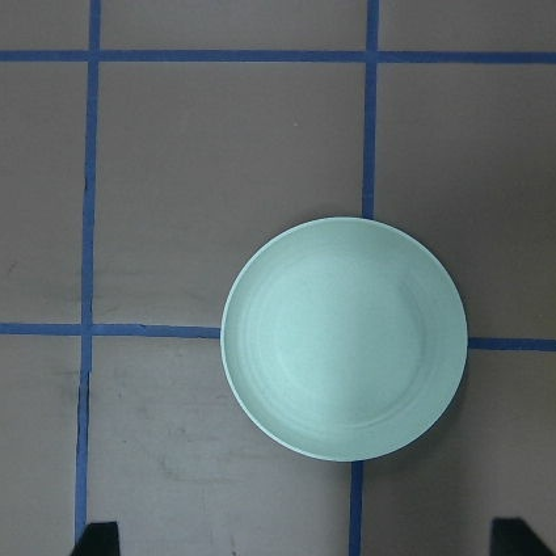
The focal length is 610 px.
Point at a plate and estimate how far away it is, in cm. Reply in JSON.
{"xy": [345, 341], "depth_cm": 51.9}
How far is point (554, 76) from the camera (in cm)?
50.6
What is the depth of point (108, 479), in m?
0.539
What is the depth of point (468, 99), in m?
0.511
